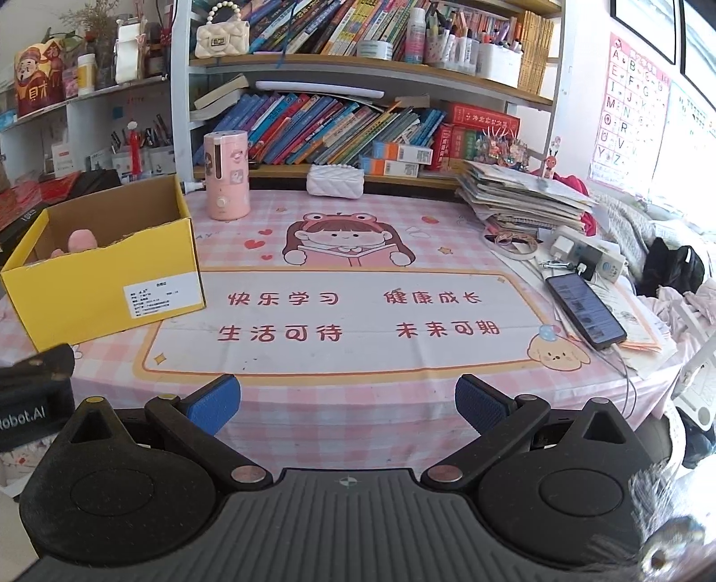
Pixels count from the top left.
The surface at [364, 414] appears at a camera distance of 29 centimetres.
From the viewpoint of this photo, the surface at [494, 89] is 64 centimetres away.
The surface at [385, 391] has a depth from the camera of 30 centimetres.
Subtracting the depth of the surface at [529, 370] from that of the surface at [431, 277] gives 14 centimetres.
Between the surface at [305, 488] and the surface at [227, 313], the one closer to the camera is the surface at [305, 488].
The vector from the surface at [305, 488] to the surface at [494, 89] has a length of 87 centimetres.
